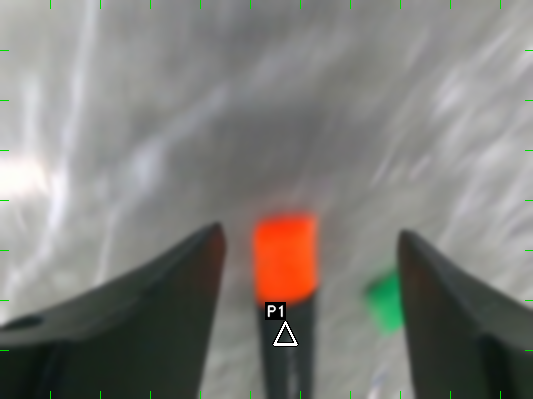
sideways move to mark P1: Left: 1.4 cm.
